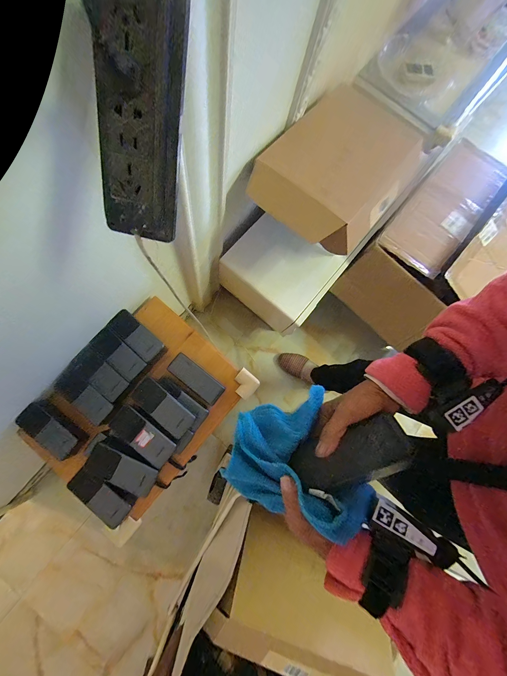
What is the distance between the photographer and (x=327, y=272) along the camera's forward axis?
2.798 feet

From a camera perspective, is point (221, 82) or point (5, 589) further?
point (5, 589)

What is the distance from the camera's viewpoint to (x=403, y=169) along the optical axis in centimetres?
74.7

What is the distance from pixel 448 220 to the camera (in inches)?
35.31

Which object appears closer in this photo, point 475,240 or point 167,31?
point 167,31

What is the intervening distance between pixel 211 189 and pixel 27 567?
4.532 feet

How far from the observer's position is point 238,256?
0.877 m

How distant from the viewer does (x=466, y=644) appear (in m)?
0.230

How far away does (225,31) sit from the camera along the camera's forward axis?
304 millimetres

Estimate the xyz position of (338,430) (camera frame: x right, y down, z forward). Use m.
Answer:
(0.093, 0.104, 0.299)

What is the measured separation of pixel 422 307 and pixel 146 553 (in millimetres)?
1276

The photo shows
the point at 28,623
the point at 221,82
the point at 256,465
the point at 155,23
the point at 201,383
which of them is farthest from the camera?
the point at 28,623

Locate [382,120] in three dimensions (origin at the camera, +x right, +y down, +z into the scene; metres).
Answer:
(0.303, -0.523, 0.664)

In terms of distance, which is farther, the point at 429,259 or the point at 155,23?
the point at 429,259

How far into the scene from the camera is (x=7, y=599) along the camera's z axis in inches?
33.89

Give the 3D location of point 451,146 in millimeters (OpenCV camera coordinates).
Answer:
(651, -635, 938)

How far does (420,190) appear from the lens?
91.3 cm

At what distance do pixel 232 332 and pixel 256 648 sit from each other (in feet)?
2.832

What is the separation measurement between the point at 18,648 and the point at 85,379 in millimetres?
1086

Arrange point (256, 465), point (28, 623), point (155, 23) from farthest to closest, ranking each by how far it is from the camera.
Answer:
point (28, 623) → point (256, 465) → point (155, 23)

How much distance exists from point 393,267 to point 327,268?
0.198 meters

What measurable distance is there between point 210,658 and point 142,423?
0.587m

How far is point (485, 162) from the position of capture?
999 mm
